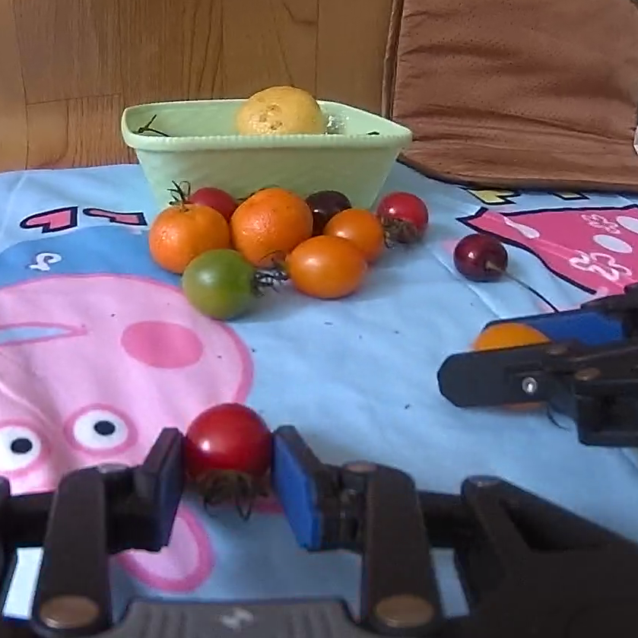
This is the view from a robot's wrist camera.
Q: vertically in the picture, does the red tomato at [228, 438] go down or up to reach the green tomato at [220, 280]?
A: up
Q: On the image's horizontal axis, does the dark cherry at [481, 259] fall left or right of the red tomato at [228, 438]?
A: right
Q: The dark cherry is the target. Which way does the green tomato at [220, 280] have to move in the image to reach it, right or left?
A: right
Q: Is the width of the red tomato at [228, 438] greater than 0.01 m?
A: yep
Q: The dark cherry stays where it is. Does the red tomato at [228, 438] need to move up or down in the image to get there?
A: up
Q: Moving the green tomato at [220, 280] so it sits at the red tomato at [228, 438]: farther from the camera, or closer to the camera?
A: closer
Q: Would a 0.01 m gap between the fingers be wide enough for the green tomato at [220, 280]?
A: nope
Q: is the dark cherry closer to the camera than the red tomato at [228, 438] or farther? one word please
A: farther
